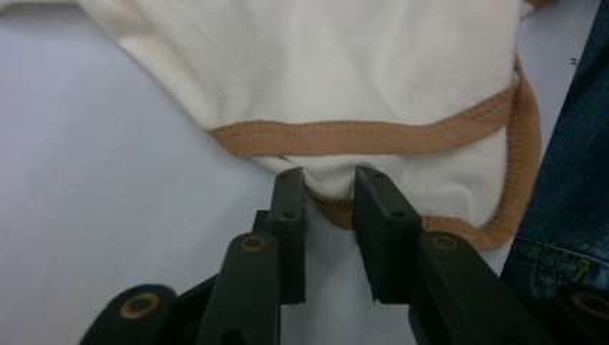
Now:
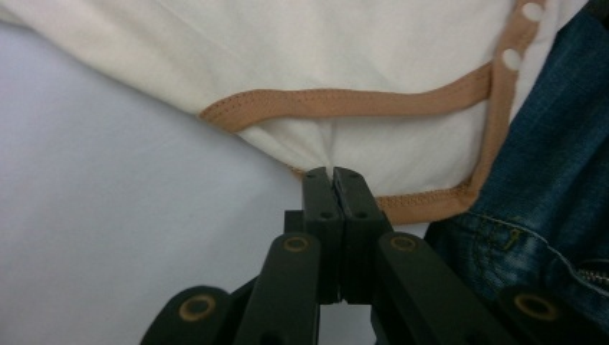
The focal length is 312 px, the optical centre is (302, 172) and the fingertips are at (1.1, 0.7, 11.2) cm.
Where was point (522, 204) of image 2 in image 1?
[588, 231]
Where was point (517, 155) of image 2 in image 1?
[575, 176]
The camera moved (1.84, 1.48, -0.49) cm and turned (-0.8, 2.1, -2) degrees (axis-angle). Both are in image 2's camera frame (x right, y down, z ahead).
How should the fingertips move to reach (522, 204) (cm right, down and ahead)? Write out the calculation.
Match in image 1: (588, 231)
Lens distortion: small
With the camera's turn undone = (588, 231) rotated by (0.8, -2.1, 2) degrees = (565, 234)
Parallax in x = 565 - 522 = 43 px
Pixels from centre = 565 - 302 = 263 px
Depth = (focal length * move right - pixels from centre * move ahead) / parallax = (312 * 1.84 - 263 * (-0.49)) / 43 = (574.08 - (-128.87)) / 43 = 702.95 / 43 = 16.3 cm
Right of the camera = (x - centre x) * depth / focal length = (522 - 302) * 16.3 / 312 = 11.5 cm
Down from the camera = (y - centre y) * depth / focal length = (204 - 172) * 16.3 / 312 = 1.7 cm
From the fingertips = (right, down, depth) - fingertips = (11.5, 1.7, 16.3) - (1.1, 0.7, 11.2) = (10.4, 1.0, 5.1) cm
Would closing now pinch that exact spot? no
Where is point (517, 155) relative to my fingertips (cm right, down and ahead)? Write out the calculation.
Match in image 1: (575, 176)
Lens distortion: small
With the camera's turn undone = (575, 176) rotated by (0.8, -2.1, 2) degrees = (555, 181)
Parallax in x = 555 - 517 = 38 px
Pixels from centre = 555 - 302 = 253 px
Depth = (focal length * move right - pixels from centre * move ahead) / parallax = (312 * 1.84 - 253 * (-0.49)) / 38 = (574.08 - (-123.97)) / 38 = 698.05 / 38 = 18.4 cm
Right of the camera = (x - centre x) * depth / focal length = (517 - 302) * 18.4 / 312 = 12.7 cm
Down from the camera = (y - centre y) * depth / focal length = (155 - 172) * 18.4 / 312 = -1.0 cm
From the fingertips = (right, down, depth) - fingertips = (12.7, -1.0, 18.4) - (1.1, 0.7, 11.2) = (11.6, -1.7, 7.2) cm
Would closing now pinch that exact spot? no
